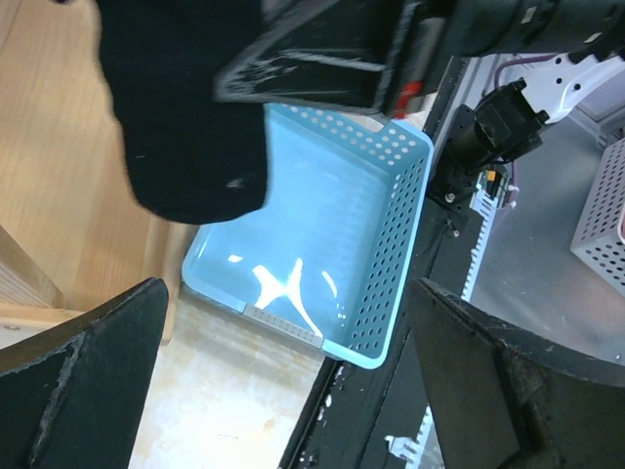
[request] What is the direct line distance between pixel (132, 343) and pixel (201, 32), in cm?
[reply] 14
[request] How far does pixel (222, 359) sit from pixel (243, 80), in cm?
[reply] 31
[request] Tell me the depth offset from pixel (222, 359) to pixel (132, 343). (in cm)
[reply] -31
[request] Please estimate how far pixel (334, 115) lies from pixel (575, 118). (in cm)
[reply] 55
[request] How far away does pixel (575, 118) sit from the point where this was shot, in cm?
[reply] 82
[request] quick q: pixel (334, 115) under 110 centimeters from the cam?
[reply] yes
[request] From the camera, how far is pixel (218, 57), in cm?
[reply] 19
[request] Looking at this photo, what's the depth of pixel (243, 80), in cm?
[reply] 19
